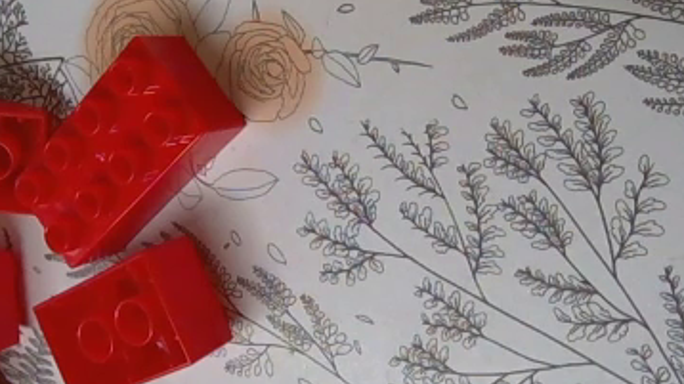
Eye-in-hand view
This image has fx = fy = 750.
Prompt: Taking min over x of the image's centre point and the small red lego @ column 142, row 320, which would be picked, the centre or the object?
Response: the object

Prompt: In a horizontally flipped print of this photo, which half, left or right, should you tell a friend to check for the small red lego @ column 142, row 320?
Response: right

